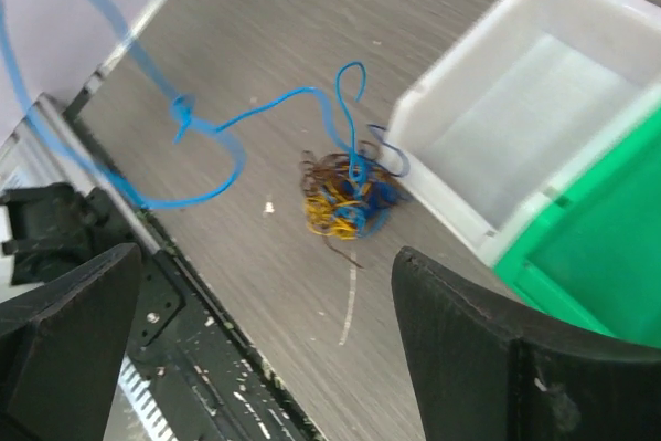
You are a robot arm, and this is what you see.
> Work out how far left or right the white bin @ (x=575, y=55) is from the claw. I need it in inches.
right 9.5 inches
> What distance is the white bin from the camera at? I need it in inches.
approximately 14.5 inches
